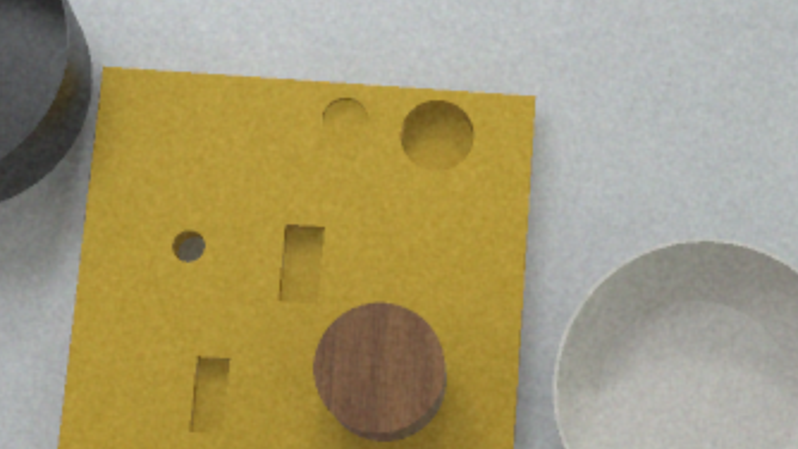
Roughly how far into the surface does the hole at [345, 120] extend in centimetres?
0.4
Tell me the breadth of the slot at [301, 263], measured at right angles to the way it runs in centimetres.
1.7
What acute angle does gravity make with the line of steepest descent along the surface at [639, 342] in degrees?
90
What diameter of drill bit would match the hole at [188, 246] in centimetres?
1.4
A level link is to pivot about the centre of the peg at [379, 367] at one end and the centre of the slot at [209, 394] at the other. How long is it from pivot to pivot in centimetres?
7.6
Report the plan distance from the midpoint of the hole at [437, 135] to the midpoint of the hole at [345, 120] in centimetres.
4.2
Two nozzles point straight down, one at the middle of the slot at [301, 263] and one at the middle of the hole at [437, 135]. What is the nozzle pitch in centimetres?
8.4
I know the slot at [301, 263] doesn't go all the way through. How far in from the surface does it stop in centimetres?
0.7
